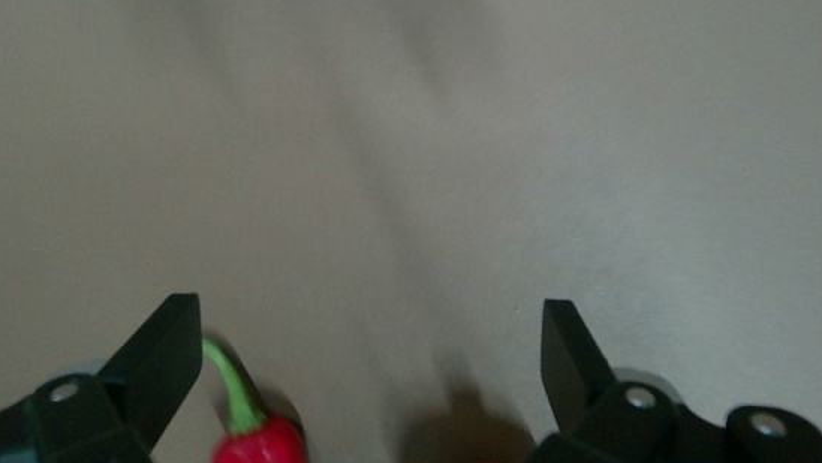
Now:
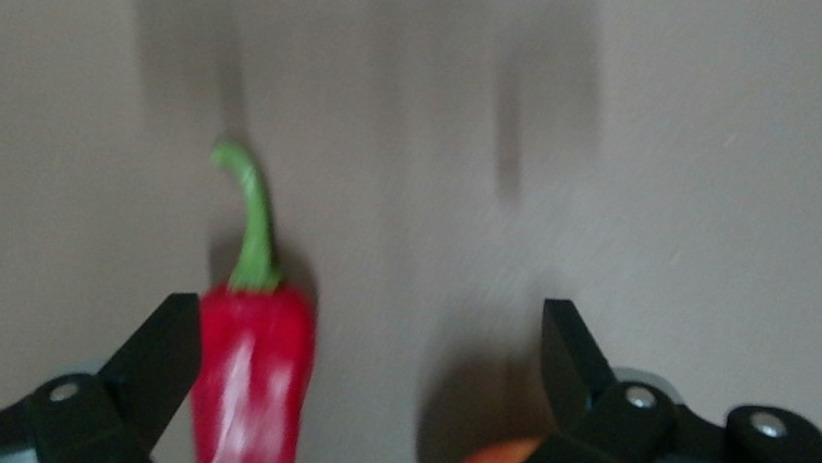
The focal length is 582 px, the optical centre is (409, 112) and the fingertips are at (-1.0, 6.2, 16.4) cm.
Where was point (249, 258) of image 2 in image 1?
[237, 411]
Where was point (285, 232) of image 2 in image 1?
[261, 383]
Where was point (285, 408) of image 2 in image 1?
out of view
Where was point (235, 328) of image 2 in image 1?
out of view
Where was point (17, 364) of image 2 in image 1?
out of view
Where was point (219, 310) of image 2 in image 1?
[228, 453]
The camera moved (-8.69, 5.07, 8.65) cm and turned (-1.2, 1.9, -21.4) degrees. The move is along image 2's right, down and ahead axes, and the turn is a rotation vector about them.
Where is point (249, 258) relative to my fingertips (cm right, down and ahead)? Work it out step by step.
Match in image 1: (237, 411)
Lens distortion: small
With the camera's turn undone = (237, 411) rotated by (1.2, -1.9, 21.4) degrees = (122, 313)
Shift in x = 122 - 249 = -127 px
Pixels from centre = 122 - 409 = -287 px
Depth = (focal length · move right - pixels from centre · move ahead) / shift = (582 · (-8.69) - (-287) · 8.65) / (-127) = (-5057.58 - (-2482.55)) / (-127) = -2575.03 / (-127) = 20.3 cm
Right of the camera = (x - centre x) · depth / focal length = (249 - 409) · 20.3 / 582 = -5.6 cm
Down from the camera = (y - centre y) · depth / focal length = (258 - 112) · 20.3 / 582 = 5.1 cm
From the fingertips = (right, down, depth) - fingertips = (-5.6, 5.1, 20.3) - (-1.0, 6.2, 16.4) = (-4.6, -1.1, 3.9) cm
Is that point where the fingertips would close? no
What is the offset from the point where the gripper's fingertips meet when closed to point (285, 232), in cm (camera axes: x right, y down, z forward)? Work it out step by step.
Match in image 1: (261, 383)
Lens distortion: small
With the camera's turn undone = (261, 383) rotated by (1.2, -1.9, 21.4) degrees = (155, 295)
Shift in x = 155 - 285 = -130 px
Pixels from centre = 155 - 409 = -254 px
Depth = (focal length · move right - pixels from centre · move ahead) / shift = (582 · (-8.69) - (-254) · 8.65) / (-130) = (-5057.58 - (-2197.1)) / (-130) = -2860.48 / (-130) = 22.0 cm
Right of the camera = (x - centre x) · depth / focal length = (285 - 409) · 22.0 / 582 = -4.7 cm
Down from the camera = (y - centre y) · depth / focal length = (232 - 112) · 22.0 / 582 = 4.5 cm
From the fingertips = (right, down, depth) - fingertips = (-4.7, 4.5, 22.0) - (-1.0, 6.2, 16.4) = (-3.7, -1.7, 5.6) cm
Is that point where the fingertips would close? no
